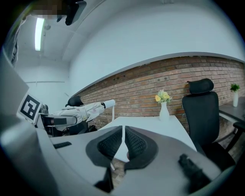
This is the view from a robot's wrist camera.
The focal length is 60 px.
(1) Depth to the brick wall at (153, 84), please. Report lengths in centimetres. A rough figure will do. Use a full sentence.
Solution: From the viewpoint of this photo, the brick wall at (153, 84) is 67 centimetres away.
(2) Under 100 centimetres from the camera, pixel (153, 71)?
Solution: Yep.
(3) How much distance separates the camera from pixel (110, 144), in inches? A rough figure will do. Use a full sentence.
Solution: The range from the camera to pixel (110, 144) is 3 inches.
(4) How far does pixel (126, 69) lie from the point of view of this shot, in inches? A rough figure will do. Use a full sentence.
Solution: The distance from the camera to pixel (126, 69) is 30 inches.
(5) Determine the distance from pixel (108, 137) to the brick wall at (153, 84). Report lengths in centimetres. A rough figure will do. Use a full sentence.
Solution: As the crow flies, pixel (108, 137) to the brick wall at (153, 84) is 75 centimetres.
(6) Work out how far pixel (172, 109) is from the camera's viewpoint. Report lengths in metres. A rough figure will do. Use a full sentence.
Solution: The distance from the camera to pixel (172, 109) is 0.58 metres.
